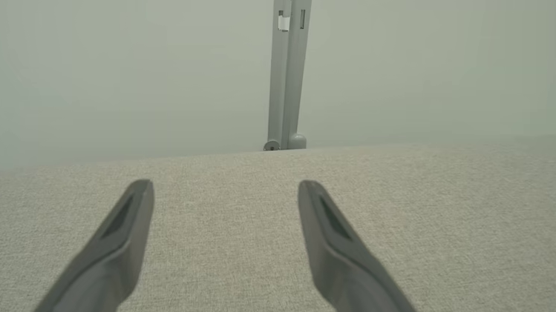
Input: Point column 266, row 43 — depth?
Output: 71 centimetres.
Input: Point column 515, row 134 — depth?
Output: 96 centimetres.
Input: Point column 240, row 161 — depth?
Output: 46 centimetres.
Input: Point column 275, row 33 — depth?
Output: 71 centimetres.
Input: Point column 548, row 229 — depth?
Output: 37 centimetres.
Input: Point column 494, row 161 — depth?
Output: 50 centimetres.
